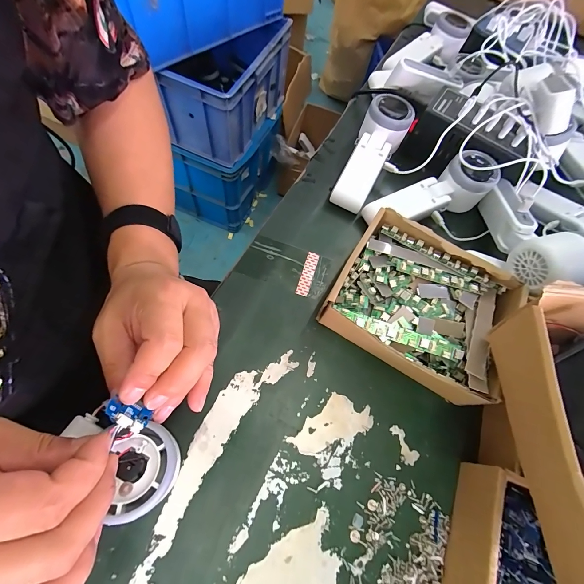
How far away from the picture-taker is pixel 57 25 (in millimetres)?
202

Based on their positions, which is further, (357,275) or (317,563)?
(357,275)

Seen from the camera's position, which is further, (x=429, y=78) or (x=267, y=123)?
(x=267, y=123)

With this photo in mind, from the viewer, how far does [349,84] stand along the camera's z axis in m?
1.385

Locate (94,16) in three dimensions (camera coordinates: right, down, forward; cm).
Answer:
(-15.2, -21.3, 22.9)

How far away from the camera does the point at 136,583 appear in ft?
0.689

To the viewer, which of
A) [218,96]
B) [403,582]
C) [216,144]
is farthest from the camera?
[216,144]

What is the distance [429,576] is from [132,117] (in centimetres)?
47.8

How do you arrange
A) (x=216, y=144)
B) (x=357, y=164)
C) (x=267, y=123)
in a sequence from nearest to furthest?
(x=357, y=164) < (x=216, y=144) < (x=267, y=123)

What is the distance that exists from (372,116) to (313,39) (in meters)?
1.953

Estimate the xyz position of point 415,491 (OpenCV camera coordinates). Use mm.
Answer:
(105, 170, 254)

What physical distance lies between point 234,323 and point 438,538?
0.818ft

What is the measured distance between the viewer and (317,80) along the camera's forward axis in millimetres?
1611

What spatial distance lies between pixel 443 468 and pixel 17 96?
42.2cm

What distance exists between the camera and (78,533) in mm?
144

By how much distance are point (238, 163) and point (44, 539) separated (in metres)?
0.952

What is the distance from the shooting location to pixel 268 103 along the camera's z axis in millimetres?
976

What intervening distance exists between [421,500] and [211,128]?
0.921m

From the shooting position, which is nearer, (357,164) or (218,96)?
(357,164)

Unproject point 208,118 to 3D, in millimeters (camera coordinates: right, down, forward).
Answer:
(-224, -466, 799)

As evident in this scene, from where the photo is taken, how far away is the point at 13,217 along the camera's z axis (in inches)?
8.20

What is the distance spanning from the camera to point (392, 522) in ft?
0.798

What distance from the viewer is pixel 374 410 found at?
0.279 metres
